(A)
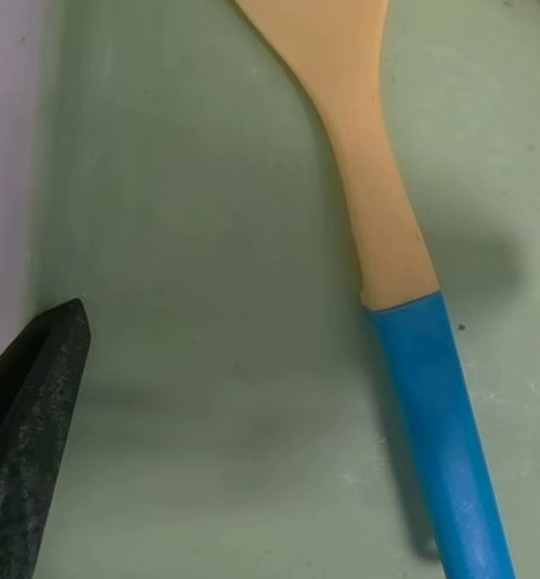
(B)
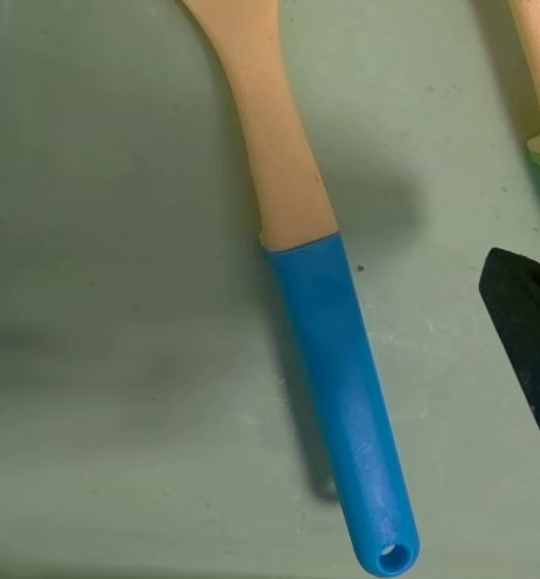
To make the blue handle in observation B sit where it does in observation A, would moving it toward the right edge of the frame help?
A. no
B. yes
B.
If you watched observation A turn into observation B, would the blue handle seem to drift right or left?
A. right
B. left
B.
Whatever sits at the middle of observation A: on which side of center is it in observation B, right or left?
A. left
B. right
A.
